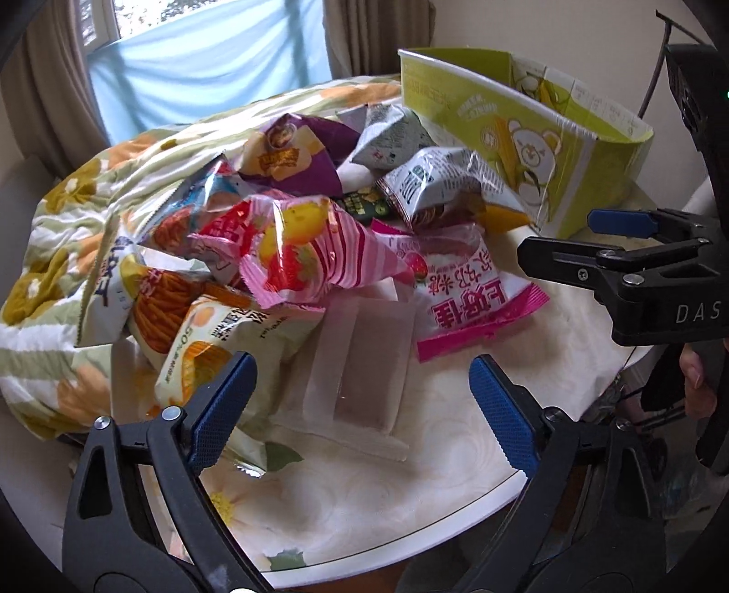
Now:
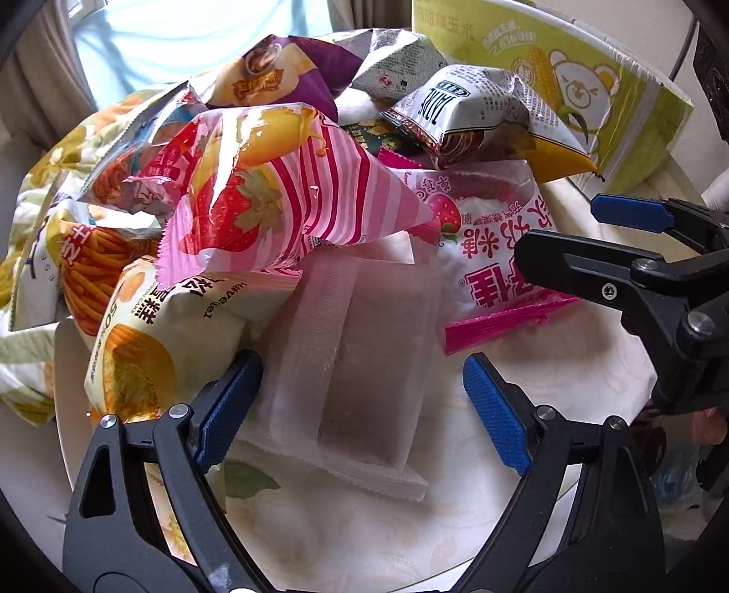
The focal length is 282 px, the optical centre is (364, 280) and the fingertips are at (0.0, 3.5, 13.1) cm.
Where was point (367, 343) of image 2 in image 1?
[365, 355]
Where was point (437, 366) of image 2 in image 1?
[413, 370]
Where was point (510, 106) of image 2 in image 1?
[465, 182]
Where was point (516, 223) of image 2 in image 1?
[466, 270]
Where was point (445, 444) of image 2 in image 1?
[422, 425]
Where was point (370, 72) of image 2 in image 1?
[365, 149]
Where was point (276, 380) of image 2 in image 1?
[307, 380]
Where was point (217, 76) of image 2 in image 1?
[243, 147]
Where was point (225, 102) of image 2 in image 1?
[253, 172]
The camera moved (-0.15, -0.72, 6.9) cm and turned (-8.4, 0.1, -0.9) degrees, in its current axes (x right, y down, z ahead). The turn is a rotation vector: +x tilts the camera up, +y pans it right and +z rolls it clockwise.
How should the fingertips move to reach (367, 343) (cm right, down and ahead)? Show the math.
Same point in image 1: (365, 355)
Lens distortion: small
With the camera's turn undone = (365, 355) rotated by (8.4, -0.1, 0.9) degrees = (364, 312)
Shift in y = 312 - 343 = -31 px
Pixels from centre = 312 - 280 = 32 px
Depth = (focal length * move down - pixels from centre * move ahead) / shift = (282 * (-0.72) - 32 * 6.9) / (-31) = (-203.04 - 220.8) / (-31) = -423.84 / (-31) = 13.7 cm
Right of the camera = (x - centre x) * depth / focal length = (367 - 364) * 13.7 / 282 = 0.1 cm
Down from the camera = (y - centre y) * depth / focal length = (343 - 280) * 13.7 / 282 = 3.1 cm
Offset = (right, down, depth) - fingertips = (0.1, 3.1, 13.7) - (0.0, 3.5, 13.1) = (0.1, -0.4, 0.6) cm
Between the fingers? maybe
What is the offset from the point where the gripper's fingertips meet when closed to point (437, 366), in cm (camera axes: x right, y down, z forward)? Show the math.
Same point in image 1: (413, 370)
Lens distortion: small
With the camera's turn undone = (413, 370) rotated by (8.4, -0.1, 0.9) degrees = (410, 327)
Shift in y = 327 - 366 = -39 px
Pixels from centre = 327 - 280 = 47 px
Depth = (focal length * move down - pixels from centre * move ahead) / shift = (282 * (-0.72) - 47 * 6.9) / (-39) = (-203.04 - 324.3) / (-39) = -527.34 / (-39) = 13.5 cm
Right of the camera: about 3.7 cm
Down from the camera: about 4.3 cm
Offset = (right, down, depth) - fingertips = (3.7, 4.3, 13.5) - (0.0, 3.5, 13.1) = (3.7, 0.8, 0.4) cm
Between the fingers? maybe
